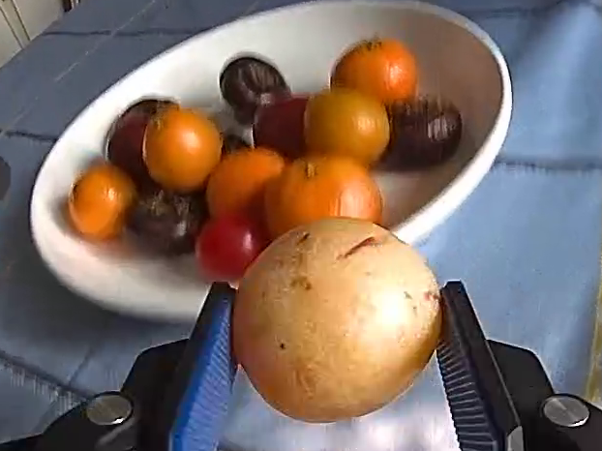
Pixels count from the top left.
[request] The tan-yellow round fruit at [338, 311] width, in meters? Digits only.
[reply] 0.038
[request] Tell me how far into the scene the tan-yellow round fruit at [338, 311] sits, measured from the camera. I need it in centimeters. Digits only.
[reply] 10.3
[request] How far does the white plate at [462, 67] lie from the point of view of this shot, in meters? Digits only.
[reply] 0.315
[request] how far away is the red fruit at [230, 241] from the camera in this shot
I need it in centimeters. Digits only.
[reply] 23.5
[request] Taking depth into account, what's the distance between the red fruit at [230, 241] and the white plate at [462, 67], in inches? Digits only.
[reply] 6.2
